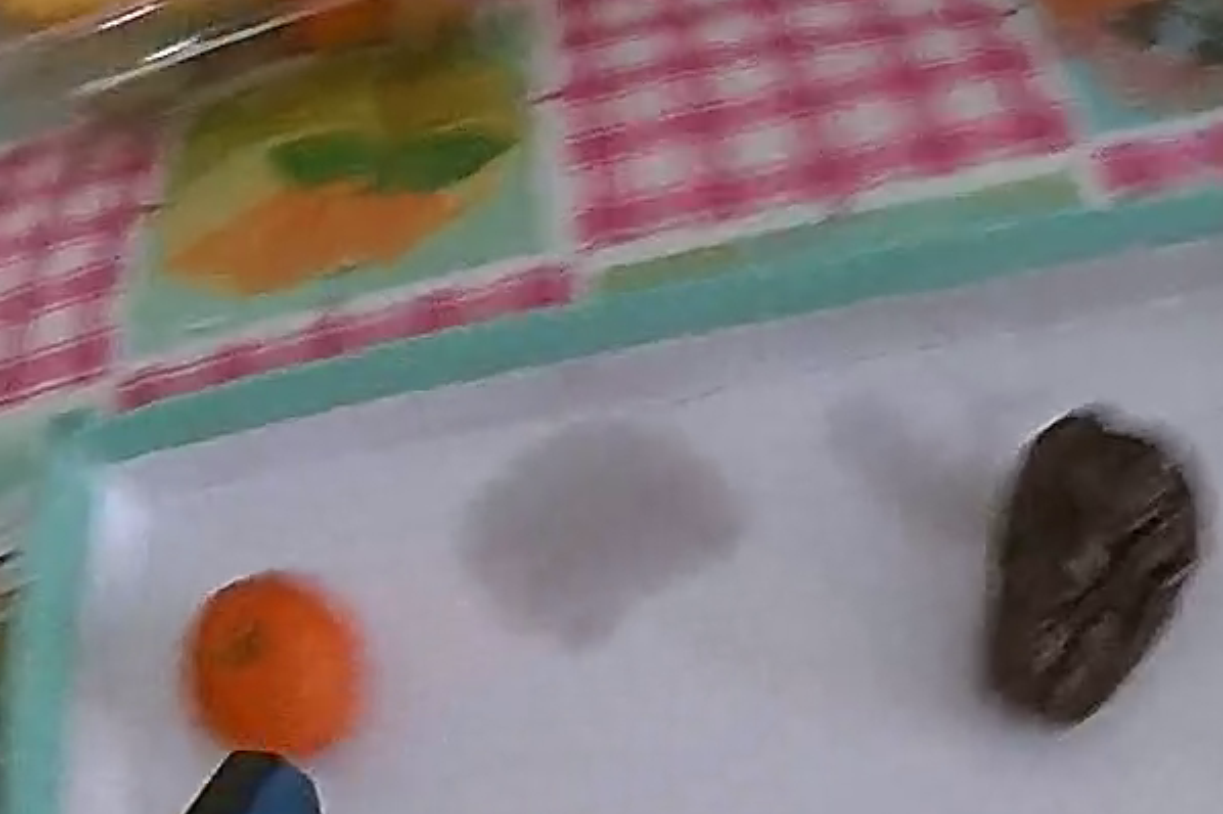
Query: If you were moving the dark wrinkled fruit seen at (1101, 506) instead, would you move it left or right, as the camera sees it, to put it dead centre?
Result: left
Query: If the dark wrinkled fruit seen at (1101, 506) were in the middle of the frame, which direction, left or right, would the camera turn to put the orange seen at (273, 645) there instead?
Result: left
